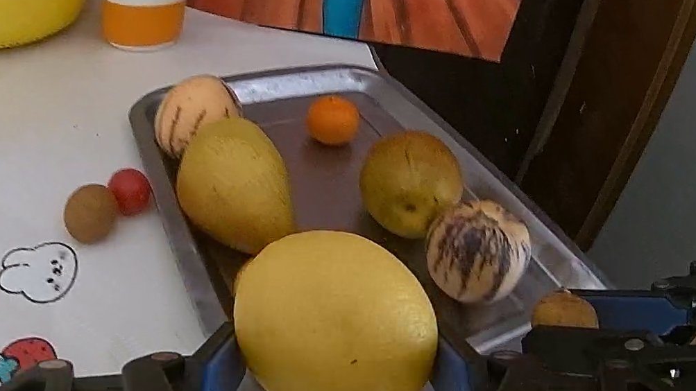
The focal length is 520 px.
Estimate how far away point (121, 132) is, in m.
0.31
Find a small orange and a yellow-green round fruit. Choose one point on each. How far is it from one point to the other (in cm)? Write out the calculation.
Small orange: pixel (333, 120), depth ~ 31.9 cm
Yellow-green round fruit: pixel (411, 182), depth ~ 24.6 cm
Offset in the image plane ~ 5.7 cm
Depth offset = 31.9 - 24.6 = 7.3 cm
Distance = sqrt(offset in the image plane**2 + depth offset**2) = sqrt(5.7**2 + 7.3**2) = 9.3 cm
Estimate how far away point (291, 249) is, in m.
0.13
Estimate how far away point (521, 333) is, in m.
0.23
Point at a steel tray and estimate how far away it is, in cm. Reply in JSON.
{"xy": [477, 172], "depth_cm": 31.6}
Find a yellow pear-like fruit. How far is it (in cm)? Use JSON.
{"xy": [234, 193], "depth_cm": 22.1}
